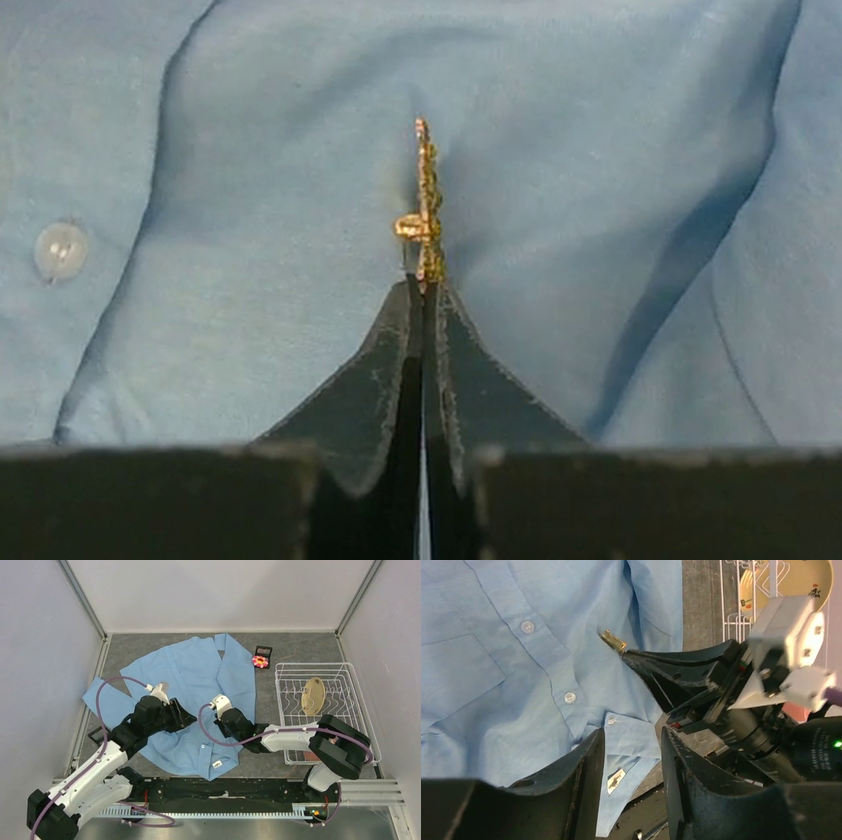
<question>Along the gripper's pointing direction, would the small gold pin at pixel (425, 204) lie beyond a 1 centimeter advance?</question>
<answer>yep</answer>
